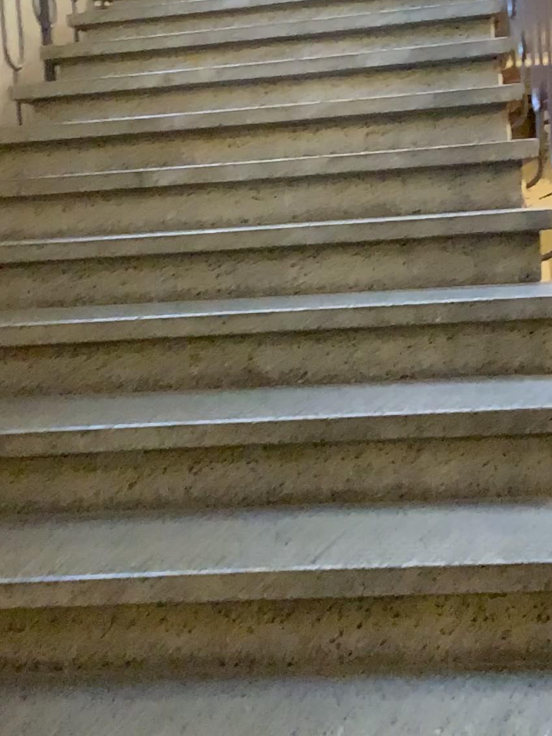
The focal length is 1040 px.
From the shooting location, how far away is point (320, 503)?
1895mm

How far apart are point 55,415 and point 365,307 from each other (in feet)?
2.19

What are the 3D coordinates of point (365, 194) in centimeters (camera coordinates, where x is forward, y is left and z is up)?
(261, -22, 44)

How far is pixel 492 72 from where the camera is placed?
9.90ft

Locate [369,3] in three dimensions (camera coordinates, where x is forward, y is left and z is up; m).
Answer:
(3.59, -0.33, 1.28)

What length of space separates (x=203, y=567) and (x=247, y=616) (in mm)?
101

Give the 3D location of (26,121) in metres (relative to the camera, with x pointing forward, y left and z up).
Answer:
(3.31, 0.80, 0.79)

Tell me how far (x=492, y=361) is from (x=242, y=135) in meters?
1.16

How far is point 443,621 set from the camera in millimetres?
1605

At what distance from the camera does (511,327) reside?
2134 mm

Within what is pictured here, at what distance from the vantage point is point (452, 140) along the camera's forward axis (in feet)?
8.91

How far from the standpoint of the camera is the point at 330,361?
2154 millimetres

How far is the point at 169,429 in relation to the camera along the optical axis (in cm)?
195

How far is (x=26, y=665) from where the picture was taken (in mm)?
1674

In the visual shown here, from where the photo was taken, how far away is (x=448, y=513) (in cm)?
178

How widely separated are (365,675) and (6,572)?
0.57 m

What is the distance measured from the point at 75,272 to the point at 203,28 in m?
1.52
